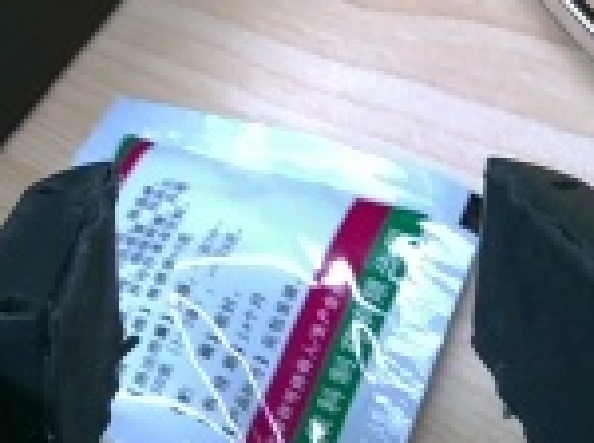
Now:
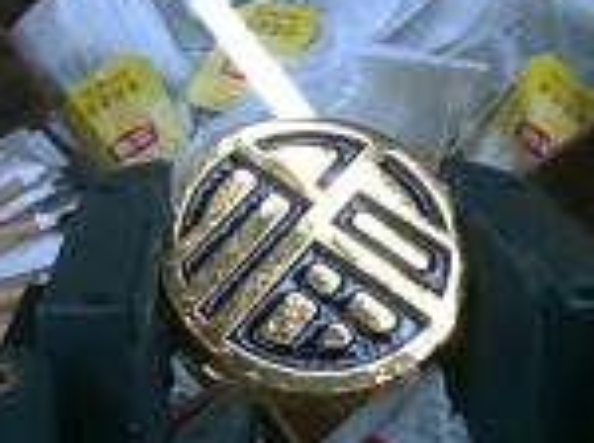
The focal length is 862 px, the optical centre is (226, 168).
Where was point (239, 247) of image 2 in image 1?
out of view
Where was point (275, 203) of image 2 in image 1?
out of view
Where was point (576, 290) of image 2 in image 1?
on the gripper
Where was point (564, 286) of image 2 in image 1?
on the gripper
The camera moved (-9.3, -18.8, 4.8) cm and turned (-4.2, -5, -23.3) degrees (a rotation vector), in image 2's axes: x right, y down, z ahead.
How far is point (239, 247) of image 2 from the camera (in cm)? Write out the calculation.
Match in image 1: out of view, so can't triangulate
Depth by eye: about 9.2 cm
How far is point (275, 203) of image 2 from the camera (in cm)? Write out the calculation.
Match in image 1: out of view, so can't triangulate
Depth by eye: about 9.5 cm
